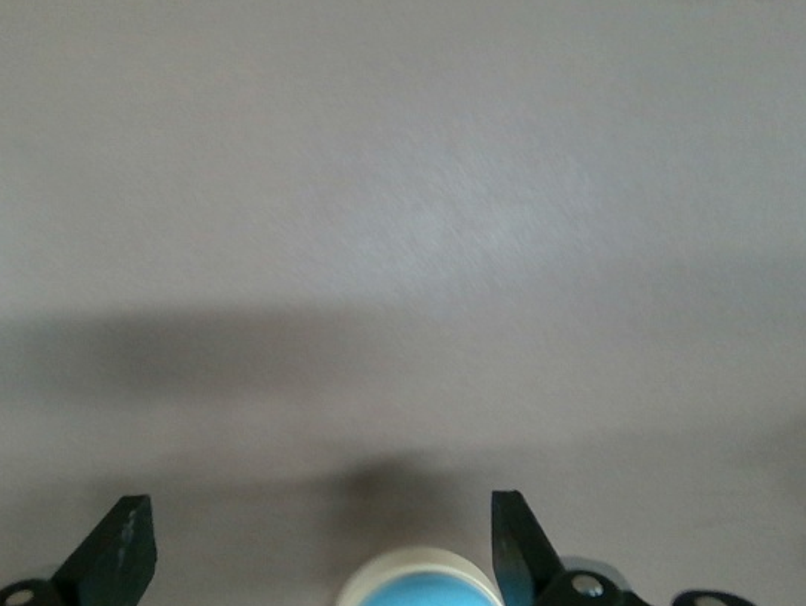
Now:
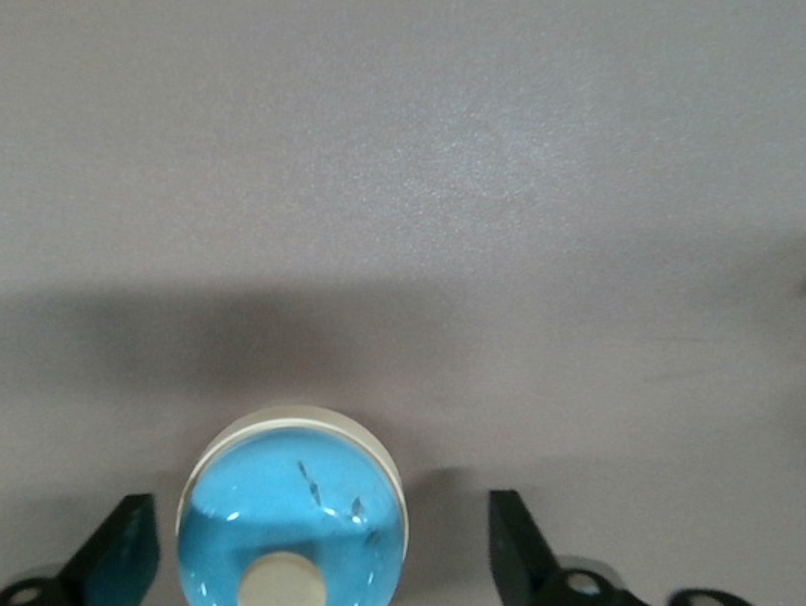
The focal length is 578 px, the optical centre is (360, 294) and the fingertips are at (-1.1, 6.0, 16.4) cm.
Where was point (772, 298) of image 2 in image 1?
[790, 461]
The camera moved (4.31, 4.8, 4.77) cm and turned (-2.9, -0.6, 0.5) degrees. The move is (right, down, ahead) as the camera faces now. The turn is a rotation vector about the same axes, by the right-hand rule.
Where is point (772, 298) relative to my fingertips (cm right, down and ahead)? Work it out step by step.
Match in image 1: (790, 461)
Lens distortion: small
With the camera's turn undone = (790, 461) rotated by (2.9, 0.6, -0.5) degrees = (795, 427)
Disparity in y = 427 - 298 = 129 px
Pixels from centre = 427 - 294 = 133 px
Depth = (focal length * move down - pixels from centre * move ahead) / disparity = (578 * 4.8 - 133 * 4.77) / 129 = (2774.4 - 634.41) / 129 = 2139.99 / 129 = 16.6 cm
Right of the camera: about 12.0 cm
Down from the camera: about 0.1 cm
From the fingertips = (right, down, depth) - fingertips = (12.0, 0.1, 16.6) - (-1.1, 6.0, 16.4) = (13.1, -5.9, 0.2) cm
Between the fingers? no
